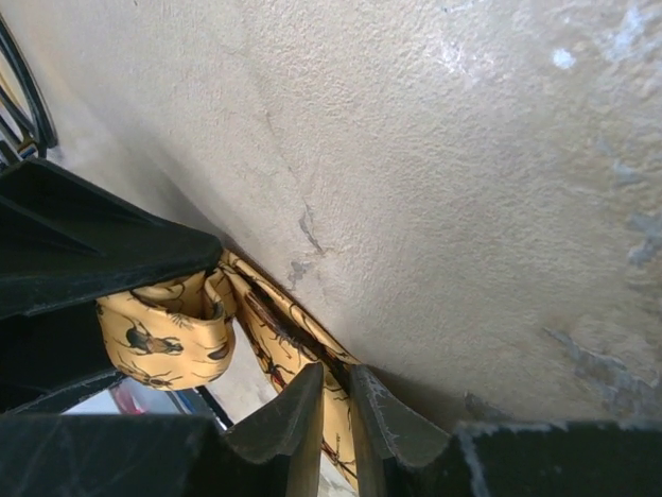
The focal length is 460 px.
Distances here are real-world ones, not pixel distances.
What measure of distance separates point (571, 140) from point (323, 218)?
0.233 ft

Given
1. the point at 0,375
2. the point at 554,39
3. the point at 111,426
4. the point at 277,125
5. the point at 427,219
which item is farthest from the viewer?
the point at 0,375

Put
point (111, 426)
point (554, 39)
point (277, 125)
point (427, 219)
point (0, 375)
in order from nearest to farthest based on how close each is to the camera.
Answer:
point (111, 426) < point (554, 39) < point (427, 219) < point (277, 125) < point (0, 375)

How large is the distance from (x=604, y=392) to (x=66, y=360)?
7.17 inches

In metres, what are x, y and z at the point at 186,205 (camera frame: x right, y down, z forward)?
(-0.063, -0.019, 0.203)

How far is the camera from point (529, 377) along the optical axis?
0.096m

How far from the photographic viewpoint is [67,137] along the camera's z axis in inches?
12.27

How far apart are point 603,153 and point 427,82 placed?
3.2 cm

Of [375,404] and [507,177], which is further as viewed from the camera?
[375,404]

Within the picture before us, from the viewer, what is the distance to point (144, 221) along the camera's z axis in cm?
17.7

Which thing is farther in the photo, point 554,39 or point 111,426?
point 554,39

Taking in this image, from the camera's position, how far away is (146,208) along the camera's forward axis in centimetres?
25.1

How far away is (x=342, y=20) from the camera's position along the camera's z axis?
0.291ft

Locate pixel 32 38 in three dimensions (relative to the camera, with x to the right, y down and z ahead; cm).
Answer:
(-16.8, -11.8, 26.2)

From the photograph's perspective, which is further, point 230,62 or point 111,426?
point 230,62

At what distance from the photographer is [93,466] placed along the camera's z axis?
31 millimetres

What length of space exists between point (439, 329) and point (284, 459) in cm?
5.7

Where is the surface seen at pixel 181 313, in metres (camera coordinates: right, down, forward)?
(-0.052, 0.023, 0.163)

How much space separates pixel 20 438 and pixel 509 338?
8.6 cm

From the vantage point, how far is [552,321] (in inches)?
3.34

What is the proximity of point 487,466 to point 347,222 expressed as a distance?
91 millimetres

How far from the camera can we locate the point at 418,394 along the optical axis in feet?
0.434

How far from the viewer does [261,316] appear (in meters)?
0.169
